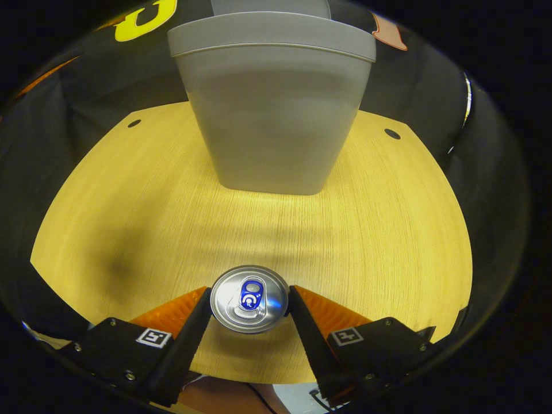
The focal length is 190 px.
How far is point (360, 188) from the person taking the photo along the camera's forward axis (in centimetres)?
29.2

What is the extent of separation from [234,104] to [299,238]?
188 millimetres

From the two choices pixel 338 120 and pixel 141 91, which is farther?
pixel 141 91

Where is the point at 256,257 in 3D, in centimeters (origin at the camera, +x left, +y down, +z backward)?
(2.2, 6.8, -21.1)

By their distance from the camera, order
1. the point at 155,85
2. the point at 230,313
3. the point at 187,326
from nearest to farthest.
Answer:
the point at 187,326
the point at 230,313
the point at 155,85

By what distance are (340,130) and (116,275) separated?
0.35 meters

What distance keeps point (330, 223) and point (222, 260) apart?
6.03 inches

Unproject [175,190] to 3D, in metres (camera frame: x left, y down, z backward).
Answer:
(0.159, -0.031, -0.261)

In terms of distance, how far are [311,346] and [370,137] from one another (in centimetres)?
49.7

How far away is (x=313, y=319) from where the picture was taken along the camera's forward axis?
9.3cm

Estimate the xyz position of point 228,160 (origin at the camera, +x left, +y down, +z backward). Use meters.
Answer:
(0.057, -0.065, -0.215)

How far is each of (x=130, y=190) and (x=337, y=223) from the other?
1.164ft

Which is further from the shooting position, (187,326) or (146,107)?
(146,107)

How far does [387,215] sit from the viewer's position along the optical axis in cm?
26.3

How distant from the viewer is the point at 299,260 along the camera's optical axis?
212mm

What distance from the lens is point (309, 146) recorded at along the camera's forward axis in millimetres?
190

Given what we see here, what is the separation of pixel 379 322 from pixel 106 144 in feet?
2.38

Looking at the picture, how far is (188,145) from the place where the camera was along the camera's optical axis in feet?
1.08

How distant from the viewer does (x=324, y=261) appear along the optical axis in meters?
0.21

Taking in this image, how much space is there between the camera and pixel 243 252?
213mm

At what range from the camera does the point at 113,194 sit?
248 mm

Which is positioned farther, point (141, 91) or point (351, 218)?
point (141, 91)

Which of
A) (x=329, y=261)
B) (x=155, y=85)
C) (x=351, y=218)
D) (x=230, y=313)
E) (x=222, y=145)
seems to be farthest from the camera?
(x=155, y=85)
